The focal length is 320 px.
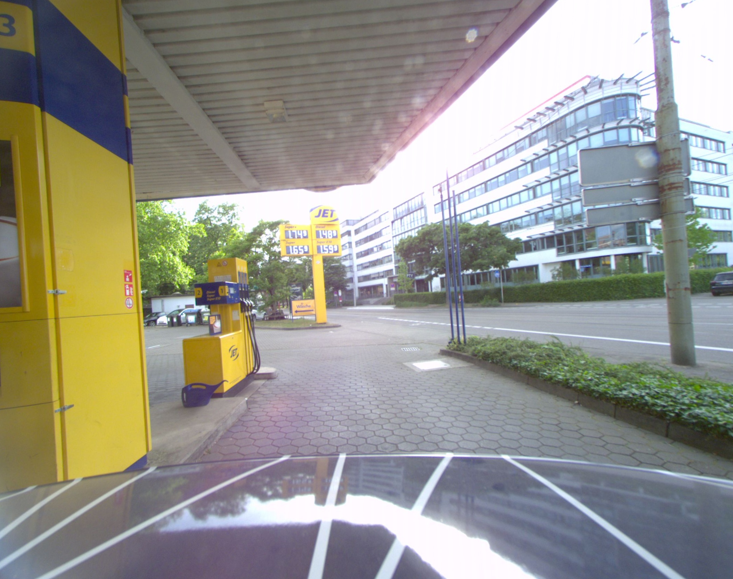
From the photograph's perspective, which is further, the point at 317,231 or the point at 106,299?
the point at 317,231

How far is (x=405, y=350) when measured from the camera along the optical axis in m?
10.5

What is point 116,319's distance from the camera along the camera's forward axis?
2.38 metres

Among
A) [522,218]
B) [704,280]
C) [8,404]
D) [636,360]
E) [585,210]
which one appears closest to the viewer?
[8,404]

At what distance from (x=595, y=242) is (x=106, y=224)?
47982mm

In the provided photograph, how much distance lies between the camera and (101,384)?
7.18 ft

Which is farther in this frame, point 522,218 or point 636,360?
point 522,218

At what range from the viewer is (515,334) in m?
13.2

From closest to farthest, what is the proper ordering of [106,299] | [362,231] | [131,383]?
[106,299]
[131,383]
[362,231]

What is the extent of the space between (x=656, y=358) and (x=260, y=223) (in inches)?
985

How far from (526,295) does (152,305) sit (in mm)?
39190

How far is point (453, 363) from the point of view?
25.7ft

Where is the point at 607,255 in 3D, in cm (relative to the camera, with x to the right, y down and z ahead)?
(2362, -336, 3323)

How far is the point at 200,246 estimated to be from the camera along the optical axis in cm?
5420

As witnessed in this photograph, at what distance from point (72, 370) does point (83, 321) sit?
1.09ft

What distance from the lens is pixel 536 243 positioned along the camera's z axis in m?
43.6

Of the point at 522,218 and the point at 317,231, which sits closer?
the point at 317,231

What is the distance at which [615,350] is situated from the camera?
9094mm

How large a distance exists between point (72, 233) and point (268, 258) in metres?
29.2

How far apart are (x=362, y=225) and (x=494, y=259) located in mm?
53074

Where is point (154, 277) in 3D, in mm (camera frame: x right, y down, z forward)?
(-22409, -1216, 31733)

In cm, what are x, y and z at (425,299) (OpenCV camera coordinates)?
(822, 146, 4575)

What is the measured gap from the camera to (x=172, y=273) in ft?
111
